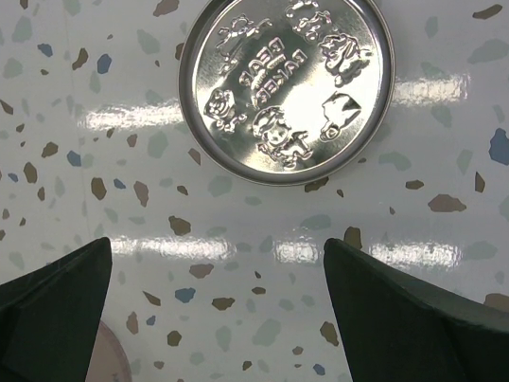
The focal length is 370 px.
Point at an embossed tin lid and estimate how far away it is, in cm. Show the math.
Position in the image: (287, 64)
Edges: (180, 77), (394, 77)
Size in the image = 394 - 180 = 214 px
Real size ≈ 14.0 cm
Distance = focal length * real size / size in the image = 370 * 14.0 / 214 = 24.2 cm
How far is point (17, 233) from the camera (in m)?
0.344
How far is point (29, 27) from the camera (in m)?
0.303
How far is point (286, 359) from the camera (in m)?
0.283
